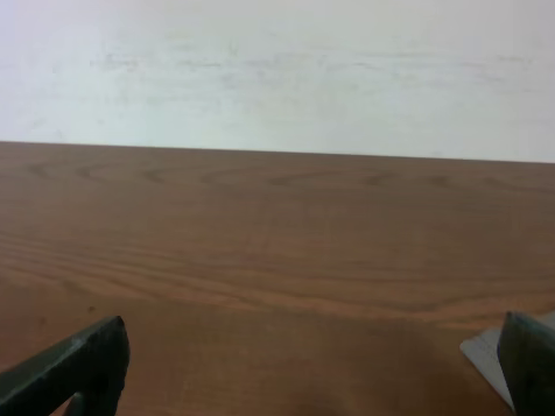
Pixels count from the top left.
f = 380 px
1. Which one's nearer, the spot at (x=152, y=56) or the spot at (x=455, y=49)? Tell me briefly.
The spot at (x=455, y=49), it seems.
2. Estimate the extra distance from the camera to the spot at (x=204, y=27) compared with the spot at (x=304, y=328). In cm, please. Tell me briefly.
The gap is 23.4 cm.
3. What is the depth value of the spot at (x=230, y=118) in cm? Tell me briefly.
Depth: 60.5 cm.
4. For this image, determine the depth of the spot at (x=436, y=128). In cm, please. Tell me briefly.
The camera is 55.1 cm from the spot at (x=436, y=128).
